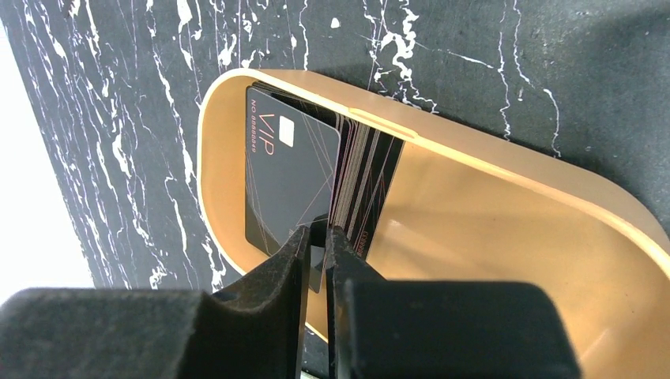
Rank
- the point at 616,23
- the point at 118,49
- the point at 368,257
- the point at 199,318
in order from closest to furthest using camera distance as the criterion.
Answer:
the point at 199,318
the point at 616,23
the point at 368,257
the point at 118,49

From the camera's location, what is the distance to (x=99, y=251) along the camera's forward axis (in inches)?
18.75

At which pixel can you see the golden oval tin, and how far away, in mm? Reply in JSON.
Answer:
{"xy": [506, 162], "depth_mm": 94}

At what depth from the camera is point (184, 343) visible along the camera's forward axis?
0.033 meters

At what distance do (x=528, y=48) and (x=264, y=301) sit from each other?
4.50 inches

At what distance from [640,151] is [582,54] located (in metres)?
0.035

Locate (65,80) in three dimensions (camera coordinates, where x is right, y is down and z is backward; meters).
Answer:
(-0.300, -0.124, -0.375)

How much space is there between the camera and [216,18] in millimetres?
200

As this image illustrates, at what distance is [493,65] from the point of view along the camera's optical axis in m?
0.121

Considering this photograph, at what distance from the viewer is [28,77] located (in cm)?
45.0

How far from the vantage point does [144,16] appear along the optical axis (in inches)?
9.66

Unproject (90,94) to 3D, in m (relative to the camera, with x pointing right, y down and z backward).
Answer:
(-0.247, -0.100, -0.342)

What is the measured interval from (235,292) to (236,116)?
108mm

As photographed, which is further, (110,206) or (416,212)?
(110,206)

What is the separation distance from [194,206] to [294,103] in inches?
6.97

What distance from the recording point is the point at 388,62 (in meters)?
0.144

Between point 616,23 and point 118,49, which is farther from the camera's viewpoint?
point 118,49

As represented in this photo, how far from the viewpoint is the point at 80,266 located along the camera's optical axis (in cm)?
55.5
